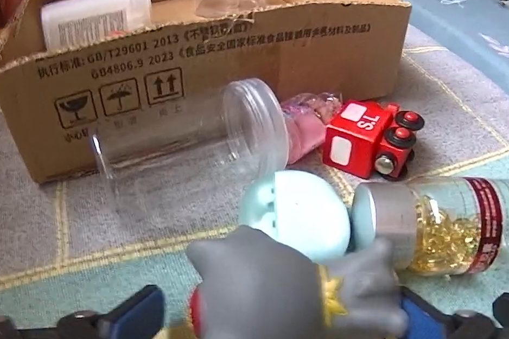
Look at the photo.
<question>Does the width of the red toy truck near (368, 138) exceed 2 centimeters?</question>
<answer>Yes.</answer>
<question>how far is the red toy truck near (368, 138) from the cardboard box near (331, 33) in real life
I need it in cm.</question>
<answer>6.8 centimeters.</answer>
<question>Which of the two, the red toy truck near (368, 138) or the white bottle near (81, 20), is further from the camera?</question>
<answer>The white bottle.</answer>
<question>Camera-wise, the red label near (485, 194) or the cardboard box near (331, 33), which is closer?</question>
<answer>The red label.</answer>
